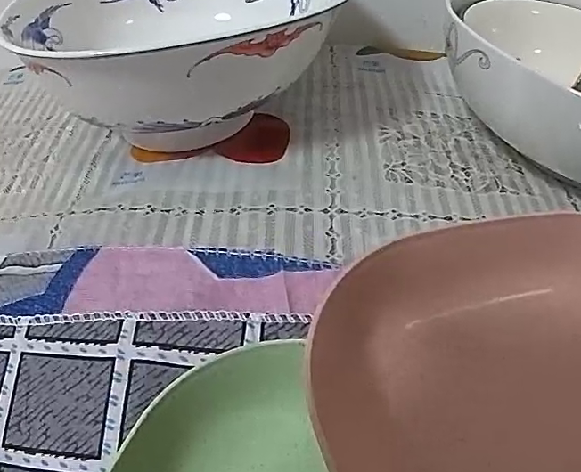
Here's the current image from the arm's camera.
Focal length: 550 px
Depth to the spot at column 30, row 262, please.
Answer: 21.4 cm
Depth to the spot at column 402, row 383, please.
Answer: 13.4 cm
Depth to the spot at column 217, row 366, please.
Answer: 15.5 cm
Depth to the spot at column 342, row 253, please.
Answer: 22.5 cm
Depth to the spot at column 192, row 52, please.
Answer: 19.9 cm
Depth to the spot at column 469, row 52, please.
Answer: 24.2 cm
